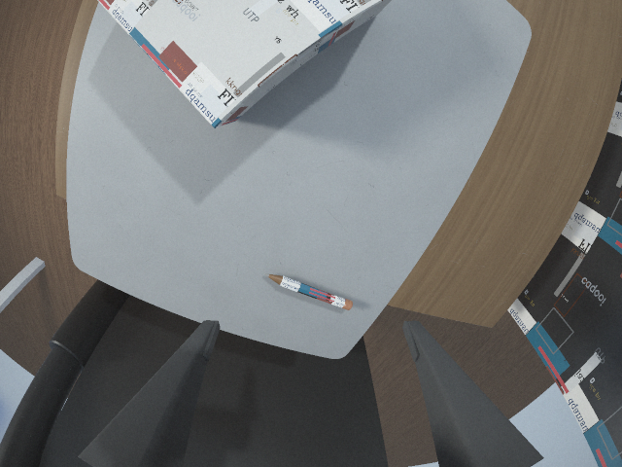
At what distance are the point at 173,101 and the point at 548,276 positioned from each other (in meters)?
0.54

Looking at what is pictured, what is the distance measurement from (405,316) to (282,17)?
57.11 inches

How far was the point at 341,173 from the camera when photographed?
0.620 feet

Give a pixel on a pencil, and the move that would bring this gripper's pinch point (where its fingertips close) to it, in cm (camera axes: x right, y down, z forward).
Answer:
(311, 291), offset (0.0, 1.3, 12.8)

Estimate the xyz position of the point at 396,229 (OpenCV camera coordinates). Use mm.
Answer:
(69, -4, 211)

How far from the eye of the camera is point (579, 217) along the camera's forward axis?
0.28 metres

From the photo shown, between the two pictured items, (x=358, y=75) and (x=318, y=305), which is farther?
(x=318, y=305)

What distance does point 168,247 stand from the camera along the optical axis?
0.21 meters

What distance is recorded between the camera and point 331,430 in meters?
0.39

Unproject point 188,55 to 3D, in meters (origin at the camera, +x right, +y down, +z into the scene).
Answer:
(-0.063, -0.091, 0.107)

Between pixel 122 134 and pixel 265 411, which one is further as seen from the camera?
pixel 265 411

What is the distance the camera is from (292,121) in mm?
171

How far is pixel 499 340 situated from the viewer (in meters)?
1.54

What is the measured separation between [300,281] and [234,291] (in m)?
0.06

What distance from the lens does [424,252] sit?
223 mm

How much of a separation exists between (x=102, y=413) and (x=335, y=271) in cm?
41.6

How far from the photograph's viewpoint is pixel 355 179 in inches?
7.53
